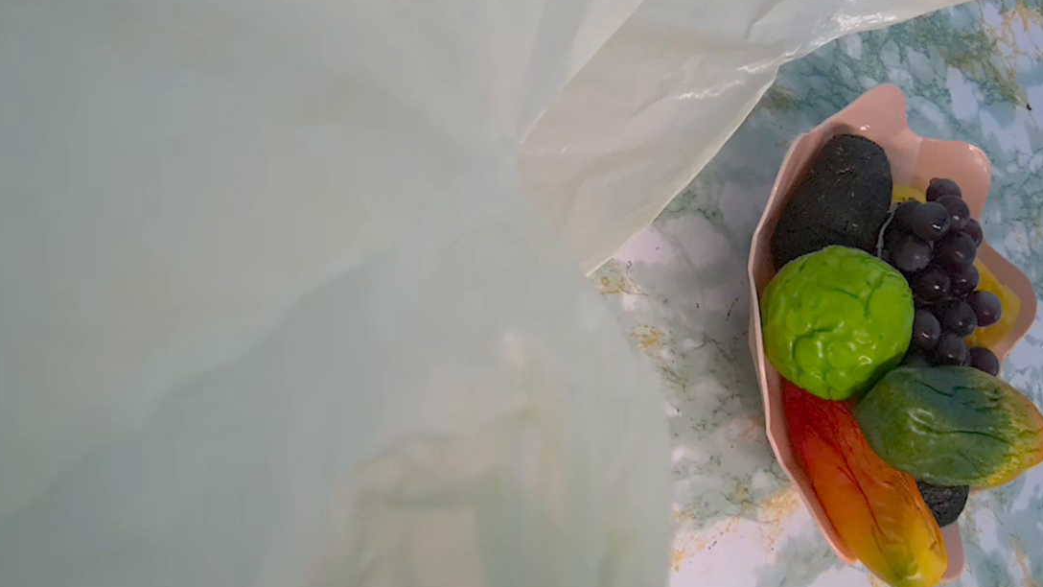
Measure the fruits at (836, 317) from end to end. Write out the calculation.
True size ≈ 6.7 cm
Endpoints: (793, 383), (877, 258)
Apparent size = √((877 - 793)² + (383 - 258)²) = 151 px
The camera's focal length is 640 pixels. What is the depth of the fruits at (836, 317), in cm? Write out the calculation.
Distance from the camera = focal length × true size / apparent size = 640 × 6.7 / 151 = 28.4 cm
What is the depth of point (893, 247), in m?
0.35
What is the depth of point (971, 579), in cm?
46.6
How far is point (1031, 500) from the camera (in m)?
0.52
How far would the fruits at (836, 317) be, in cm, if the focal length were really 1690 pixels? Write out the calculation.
Distance from the camera = focal length × true size / apparent size = 1690 × 6.7 / 151 = 75.0 cm
